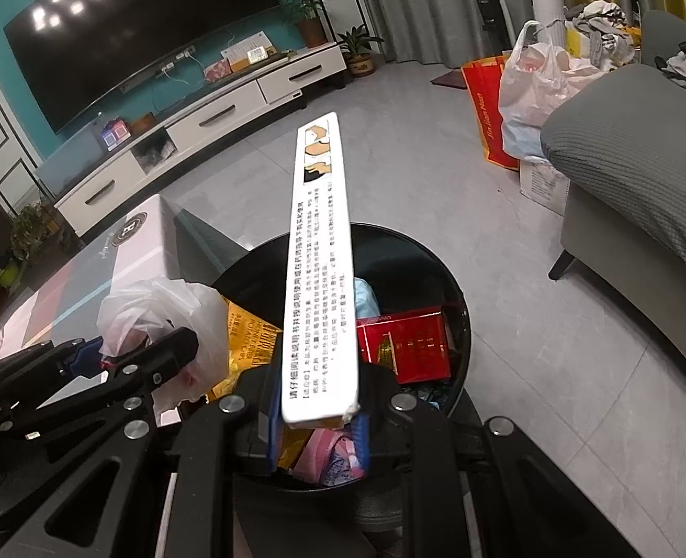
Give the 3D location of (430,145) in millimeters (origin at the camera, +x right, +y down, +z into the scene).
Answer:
(340, -500, 1124)

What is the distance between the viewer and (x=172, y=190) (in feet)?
5.22

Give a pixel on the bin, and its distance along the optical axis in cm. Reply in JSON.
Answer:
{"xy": [459, 317], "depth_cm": 20.2}

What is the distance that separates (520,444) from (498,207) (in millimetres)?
891

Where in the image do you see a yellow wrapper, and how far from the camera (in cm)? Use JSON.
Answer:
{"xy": [246, 345], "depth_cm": 26.2}

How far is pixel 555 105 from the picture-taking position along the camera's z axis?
524 mm

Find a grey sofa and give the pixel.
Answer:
(653,193)

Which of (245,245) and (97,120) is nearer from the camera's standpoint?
(245,245)

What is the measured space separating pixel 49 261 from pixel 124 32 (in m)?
1.41

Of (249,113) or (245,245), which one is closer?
(245,245)

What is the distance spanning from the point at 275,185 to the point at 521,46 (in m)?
1.03

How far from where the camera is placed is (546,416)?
46.5 cm

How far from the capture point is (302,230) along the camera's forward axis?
4.31 inches

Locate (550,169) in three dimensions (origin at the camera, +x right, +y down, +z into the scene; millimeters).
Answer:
(534, -265, 659)

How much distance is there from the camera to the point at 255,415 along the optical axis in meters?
0.07

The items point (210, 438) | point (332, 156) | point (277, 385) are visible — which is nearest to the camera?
point (210, 438)

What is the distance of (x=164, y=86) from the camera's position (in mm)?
1490

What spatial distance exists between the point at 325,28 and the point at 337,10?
20.6 cm

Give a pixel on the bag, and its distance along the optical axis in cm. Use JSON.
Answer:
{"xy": [156, 307], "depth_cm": 13.7}

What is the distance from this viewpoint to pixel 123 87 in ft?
4.43

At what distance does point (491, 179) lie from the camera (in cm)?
90.7
